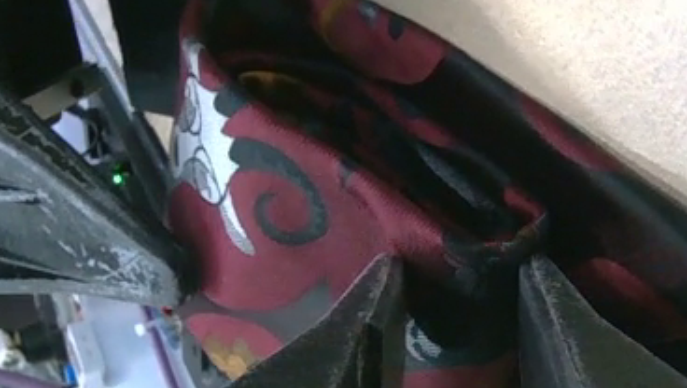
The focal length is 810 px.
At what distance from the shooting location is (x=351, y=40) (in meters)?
0.178

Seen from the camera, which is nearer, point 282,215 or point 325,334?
point 325,334

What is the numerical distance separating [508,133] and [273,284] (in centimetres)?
5.5

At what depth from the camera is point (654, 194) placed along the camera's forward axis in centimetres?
12.5

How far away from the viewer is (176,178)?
6.93 inches

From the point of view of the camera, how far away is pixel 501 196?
0.145m

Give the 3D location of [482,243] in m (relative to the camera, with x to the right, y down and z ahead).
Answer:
(0.023, 0.008, 0.134)

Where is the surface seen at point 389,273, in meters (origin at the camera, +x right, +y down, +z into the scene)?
(0.008, 0.013, 0.131)

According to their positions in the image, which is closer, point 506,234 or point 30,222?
point 506,234

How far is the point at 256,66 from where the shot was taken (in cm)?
18.2

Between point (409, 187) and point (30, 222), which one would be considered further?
point (30, 222)

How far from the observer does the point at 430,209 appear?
141 millimetres

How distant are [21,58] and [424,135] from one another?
134 mm

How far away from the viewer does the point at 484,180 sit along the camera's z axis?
148 millimetres

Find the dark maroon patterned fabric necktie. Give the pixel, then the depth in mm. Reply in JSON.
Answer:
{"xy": [299, 153], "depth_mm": 150}

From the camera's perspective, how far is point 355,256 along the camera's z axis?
150 millimetres

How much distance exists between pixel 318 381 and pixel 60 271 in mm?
111
